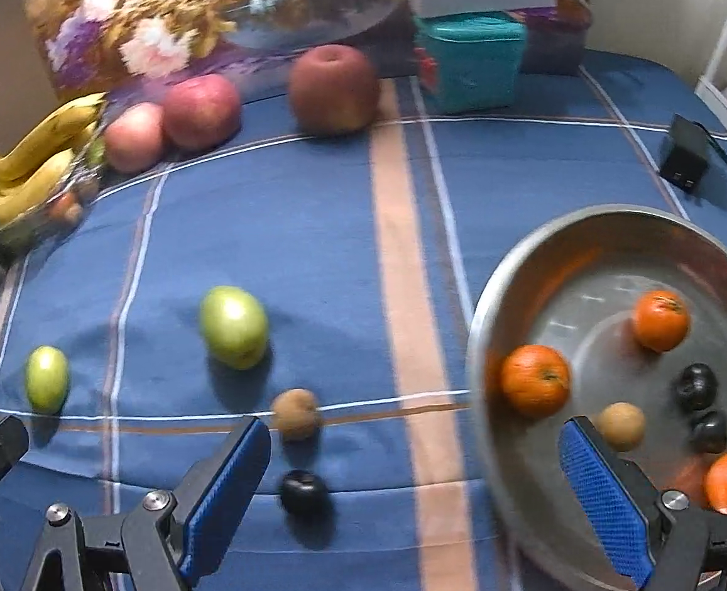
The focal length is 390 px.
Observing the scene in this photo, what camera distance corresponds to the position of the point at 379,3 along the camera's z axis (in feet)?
0.93

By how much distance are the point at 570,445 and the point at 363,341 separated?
0.13m

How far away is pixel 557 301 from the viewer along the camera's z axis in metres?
0.21

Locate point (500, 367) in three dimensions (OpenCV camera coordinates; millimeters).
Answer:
(67, 35, 177)

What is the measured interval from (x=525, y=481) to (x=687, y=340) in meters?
0.15

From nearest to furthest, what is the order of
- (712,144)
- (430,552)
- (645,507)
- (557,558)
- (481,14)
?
(645,507), (557,558), (430,552), (481,14), (712,144)

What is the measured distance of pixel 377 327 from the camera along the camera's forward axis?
8.41 inches

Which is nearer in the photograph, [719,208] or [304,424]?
[304,424]

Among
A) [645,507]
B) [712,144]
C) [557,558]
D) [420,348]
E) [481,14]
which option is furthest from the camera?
[712,144]

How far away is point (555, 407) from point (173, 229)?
0.952ft

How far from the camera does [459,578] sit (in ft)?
0.48

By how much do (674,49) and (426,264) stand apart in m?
0.53

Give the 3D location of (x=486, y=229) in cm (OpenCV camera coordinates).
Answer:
(7.7, -4.3, 23.5)

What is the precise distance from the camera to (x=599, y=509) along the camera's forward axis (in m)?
0.07

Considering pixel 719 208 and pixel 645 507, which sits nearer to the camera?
pixel 645 507

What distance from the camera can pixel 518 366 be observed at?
0.17m

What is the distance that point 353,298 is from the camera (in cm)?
22.4

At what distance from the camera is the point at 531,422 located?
6.94 inches

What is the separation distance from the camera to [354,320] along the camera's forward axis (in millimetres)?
217

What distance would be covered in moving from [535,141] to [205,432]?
317mm

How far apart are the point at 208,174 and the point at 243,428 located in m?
0.27

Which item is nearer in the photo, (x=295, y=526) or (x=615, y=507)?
(x=615, y=507)

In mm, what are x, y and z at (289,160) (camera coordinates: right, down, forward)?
(-61, -108, 292)
